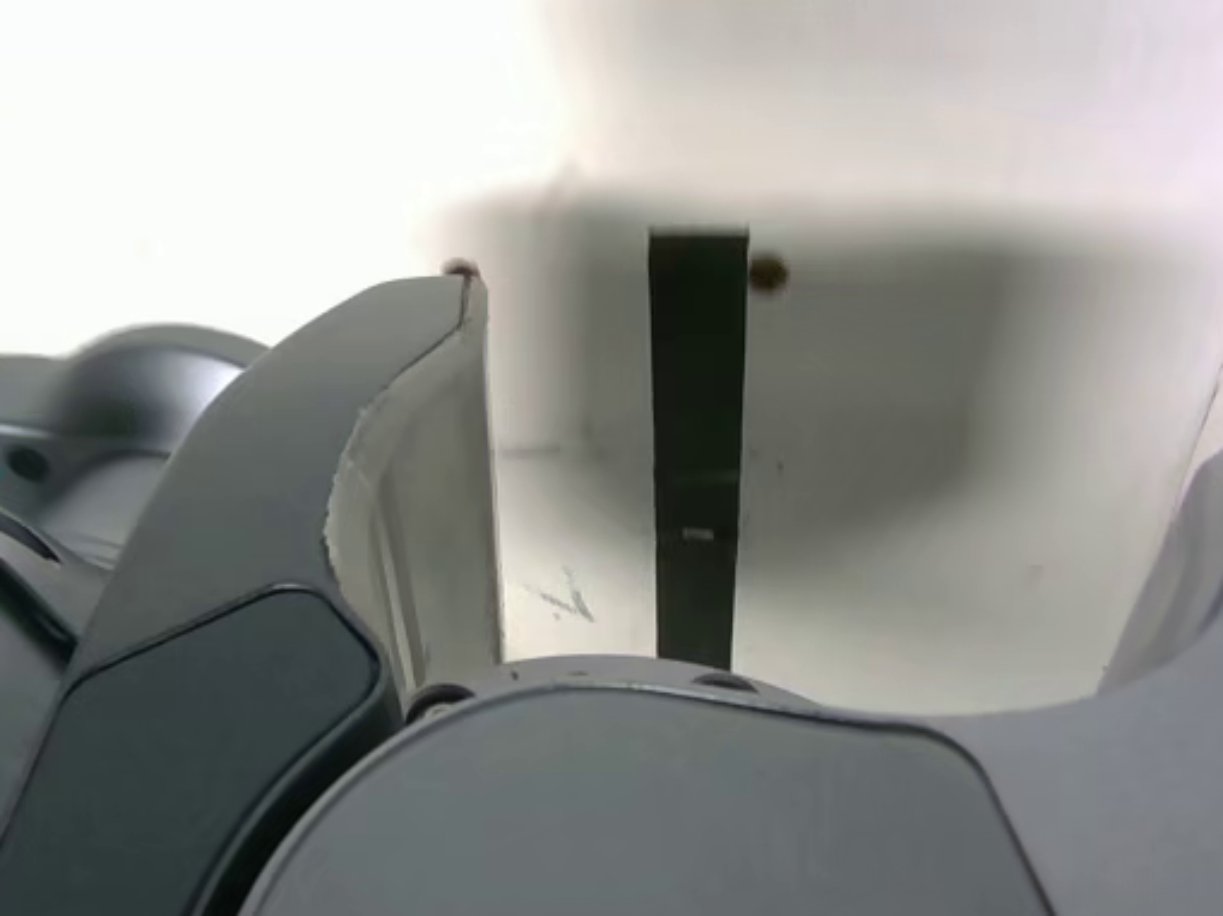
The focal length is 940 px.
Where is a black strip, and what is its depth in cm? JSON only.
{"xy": [700, 277], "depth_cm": 19.6}
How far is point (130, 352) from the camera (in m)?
0.223
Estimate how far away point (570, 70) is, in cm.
17.8
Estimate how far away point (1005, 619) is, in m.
0.229
